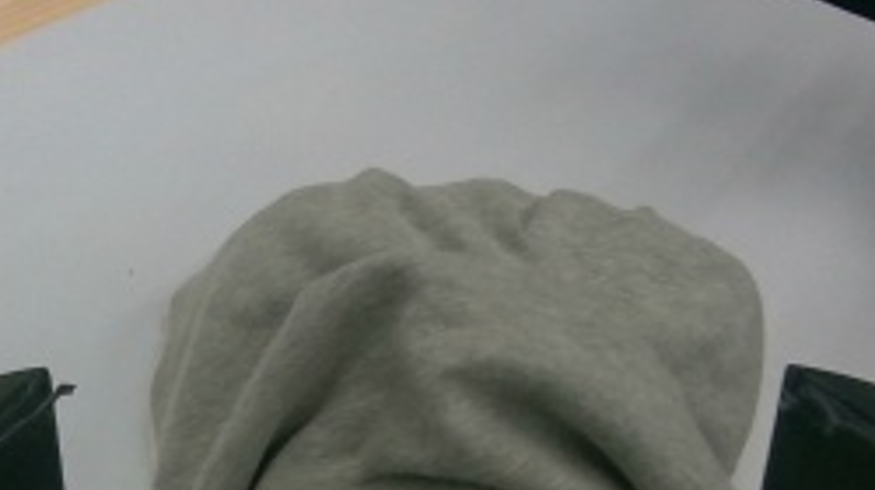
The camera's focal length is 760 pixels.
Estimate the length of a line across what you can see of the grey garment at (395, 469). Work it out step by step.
Real size: about 14.2 cm
Opposite edges: (159, 469), (729, 469)
Apparent size = 729 - 159 = 570 px
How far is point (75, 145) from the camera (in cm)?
34.8
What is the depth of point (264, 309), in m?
0.206
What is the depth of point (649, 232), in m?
0.192
